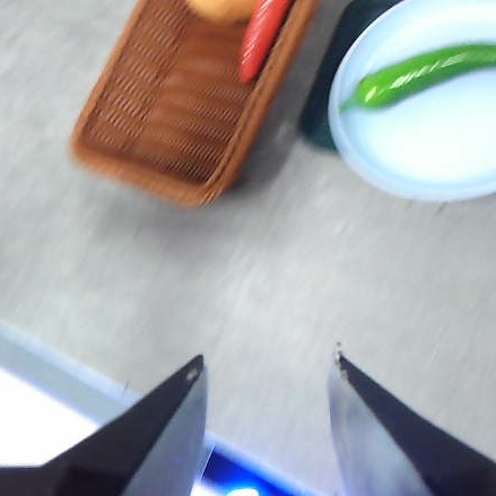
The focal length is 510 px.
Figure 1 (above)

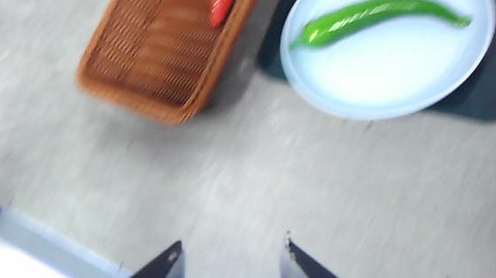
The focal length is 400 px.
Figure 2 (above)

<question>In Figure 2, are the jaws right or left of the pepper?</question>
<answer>left</answer>
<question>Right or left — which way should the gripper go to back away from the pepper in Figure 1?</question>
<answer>left</answer>
